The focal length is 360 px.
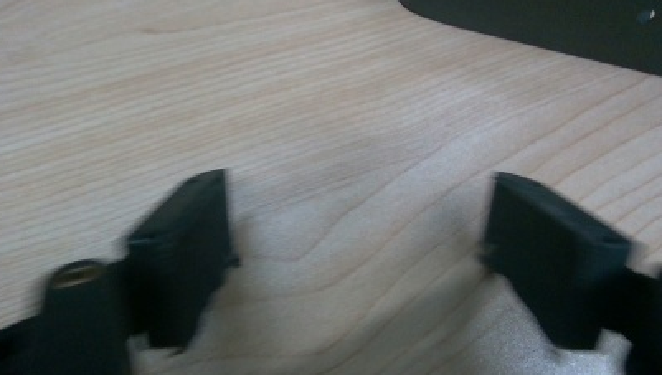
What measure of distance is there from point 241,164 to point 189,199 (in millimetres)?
41

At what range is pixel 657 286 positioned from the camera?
0.186 ft

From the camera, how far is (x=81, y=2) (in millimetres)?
148

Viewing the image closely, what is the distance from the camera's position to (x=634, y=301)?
60 millimetres

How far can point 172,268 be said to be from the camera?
60 millimetres

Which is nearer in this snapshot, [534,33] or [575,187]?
[575,187]

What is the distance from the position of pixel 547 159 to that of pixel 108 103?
151mm

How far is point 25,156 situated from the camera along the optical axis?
114 mm

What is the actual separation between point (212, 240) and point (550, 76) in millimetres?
132

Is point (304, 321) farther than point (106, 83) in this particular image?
No

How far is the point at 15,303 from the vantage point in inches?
3.68

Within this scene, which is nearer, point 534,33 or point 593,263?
point 593,263

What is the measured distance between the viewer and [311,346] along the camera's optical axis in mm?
91

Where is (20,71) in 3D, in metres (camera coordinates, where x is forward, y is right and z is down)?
(0.130, -0.115, -0.043)

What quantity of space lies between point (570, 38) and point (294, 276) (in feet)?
0.433

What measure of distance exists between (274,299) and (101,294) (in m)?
0.049

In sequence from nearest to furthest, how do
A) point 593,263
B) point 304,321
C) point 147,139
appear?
point 593,263
point 304,321
point 147,139

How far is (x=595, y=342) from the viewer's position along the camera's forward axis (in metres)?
0.065

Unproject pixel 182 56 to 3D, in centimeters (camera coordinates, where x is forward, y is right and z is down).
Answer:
(13.4, -5.7, -5.0)

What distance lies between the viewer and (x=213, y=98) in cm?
12.6

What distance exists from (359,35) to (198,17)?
0.066 metres

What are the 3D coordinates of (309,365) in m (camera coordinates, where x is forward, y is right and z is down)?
(0.089, -0.005, 0.044)

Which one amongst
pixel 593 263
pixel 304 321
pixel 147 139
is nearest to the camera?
pixel 593 263
